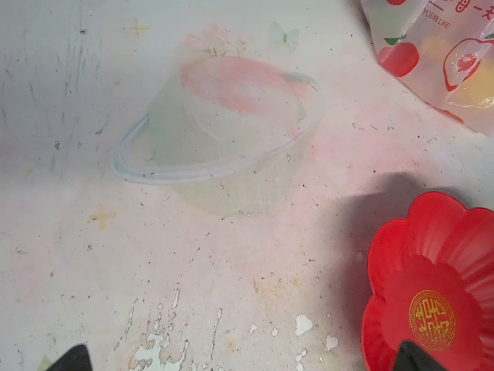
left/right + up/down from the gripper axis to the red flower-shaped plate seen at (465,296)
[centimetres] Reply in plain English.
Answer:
To line the gripper up with the red flower-shaped plate seen at (465,296) in its own frame, it should move 26.5cm right and 20.0cm down.
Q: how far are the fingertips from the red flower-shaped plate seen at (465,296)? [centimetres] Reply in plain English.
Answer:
The straight-line distance between the gripper tips and the red flower-shaped plate seen at (465,296) is 38.9cm.
